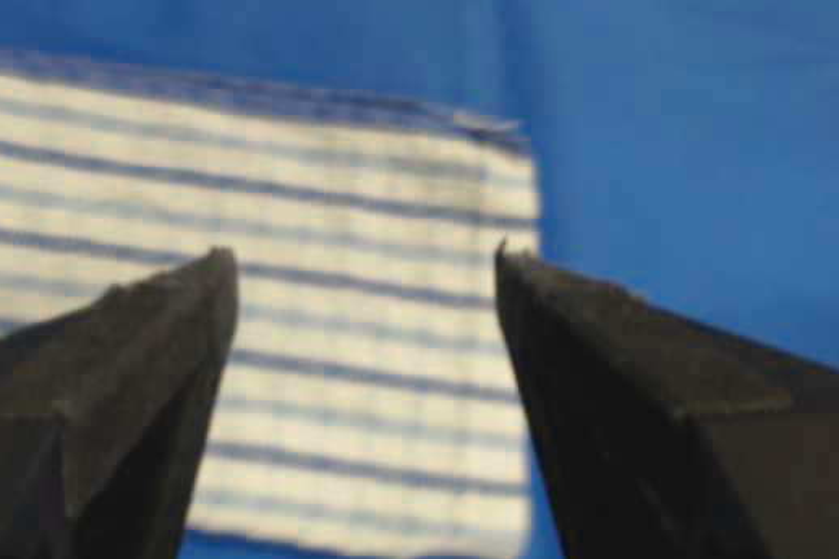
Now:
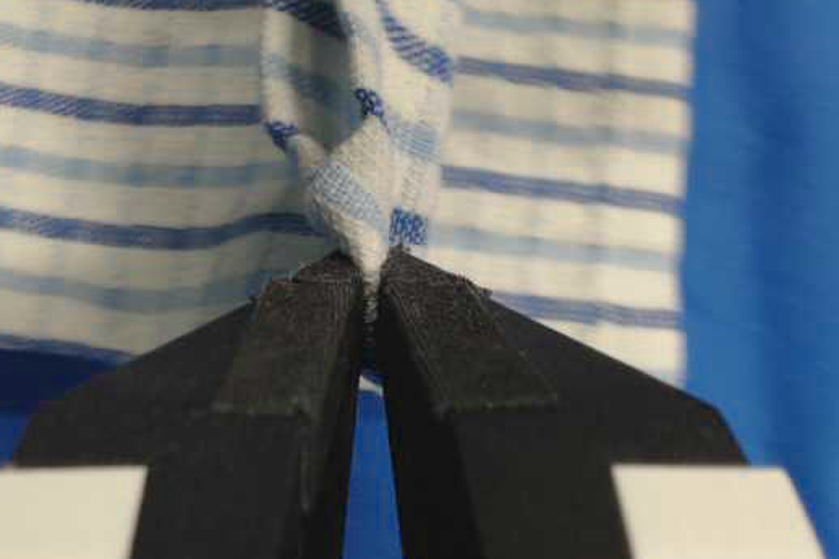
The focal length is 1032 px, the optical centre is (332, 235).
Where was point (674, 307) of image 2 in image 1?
[523, 478]
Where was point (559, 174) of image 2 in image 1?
[439, 373]
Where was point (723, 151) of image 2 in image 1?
hidden
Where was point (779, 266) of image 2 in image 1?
hidden
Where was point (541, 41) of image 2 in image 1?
[425, 268]
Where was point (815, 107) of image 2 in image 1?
hidden
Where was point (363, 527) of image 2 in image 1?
out of view
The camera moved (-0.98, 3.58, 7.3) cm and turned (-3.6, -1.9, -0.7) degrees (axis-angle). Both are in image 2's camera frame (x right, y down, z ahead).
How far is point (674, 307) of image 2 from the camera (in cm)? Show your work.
In image 1: (523, 478)
Lens distortion: small
Corrected for the turn = (523, 478) rotated by (3.6, 1.9, 0.7) degrees = (553, 414)
Shift in x = 553 − 674 = -121 px
Pixels from centre = 553 − 332 = 221 px
Depth = (focal length × move right − pixels from centre × move ahead) / shift = (1032 × (-0.98) − 221 × 7.3) / (-121) = (-1011.36 − 1613.3) / (-121) = -2624.66 / (-121) = 21.7 cm
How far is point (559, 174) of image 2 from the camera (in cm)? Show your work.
In image 1: (439, 373)
Lens distortion: small
Corrected for the turn = (439, 373) rotated by (3.6, 1.9, 0.7) degrees = (472, 309)
Shift in y = 309 − 174 = 135 px
Pixels from centre = 309 − 235 = 74 px
Depth = (focal length × move down − pixels from centre × move ahead) / shift = (1032 × 3.58 − 74 × 7.3) / 135 = (3694.56 − 540.2) / 135 = 3154.36 / 135 = 23.4 cm
